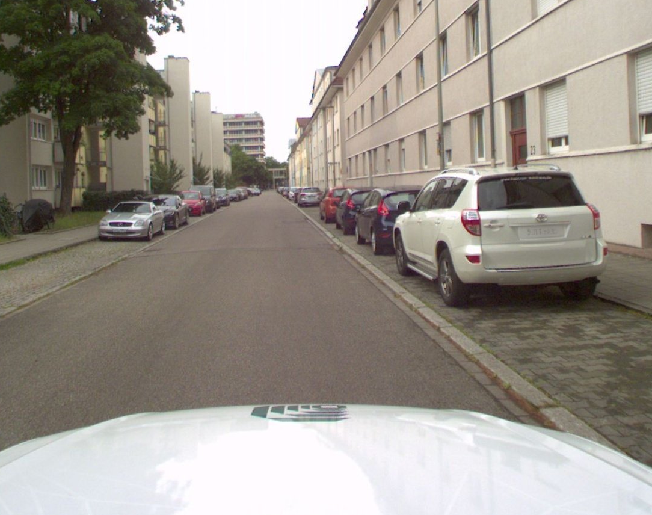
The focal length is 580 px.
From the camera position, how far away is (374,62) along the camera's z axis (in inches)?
1261

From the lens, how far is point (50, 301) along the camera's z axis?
28.6ft

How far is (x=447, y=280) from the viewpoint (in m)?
7.38

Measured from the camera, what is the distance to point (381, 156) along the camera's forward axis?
31.9m

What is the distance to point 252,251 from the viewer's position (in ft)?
45.4

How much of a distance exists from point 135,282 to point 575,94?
9.01 meters

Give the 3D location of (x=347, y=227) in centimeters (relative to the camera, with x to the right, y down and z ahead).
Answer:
(56, -98, 1816)

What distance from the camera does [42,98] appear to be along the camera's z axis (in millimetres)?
27611

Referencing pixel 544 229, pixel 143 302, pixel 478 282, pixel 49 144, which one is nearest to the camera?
pixel 544 229

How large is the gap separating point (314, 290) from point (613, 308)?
3.82 m

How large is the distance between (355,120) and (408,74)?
53.2ft

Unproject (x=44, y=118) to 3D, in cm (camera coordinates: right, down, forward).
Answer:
(-1680, -809, 3276)

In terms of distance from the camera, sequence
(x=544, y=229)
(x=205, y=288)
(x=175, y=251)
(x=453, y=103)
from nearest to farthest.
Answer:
(x=544, y=229) → (x=205, y=288) → (x=175, y=251) → (x=453, y=103)

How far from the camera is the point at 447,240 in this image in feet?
23.2

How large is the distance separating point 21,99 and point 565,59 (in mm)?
23245

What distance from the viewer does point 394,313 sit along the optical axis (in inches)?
279

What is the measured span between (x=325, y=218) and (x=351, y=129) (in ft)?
58.5

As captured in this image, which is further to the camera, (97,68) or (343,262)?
(97,68)

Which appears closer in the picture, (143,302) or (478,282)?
(478,282)

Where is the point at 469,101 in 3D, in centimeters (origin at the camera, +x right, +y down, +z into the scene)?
(420, -462, 1735)

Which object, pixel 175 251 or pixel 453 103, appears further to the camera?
pixel 453 103

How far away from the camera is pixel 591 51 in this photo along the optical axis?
35.0ft

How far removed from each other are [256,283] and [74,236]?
12.5m
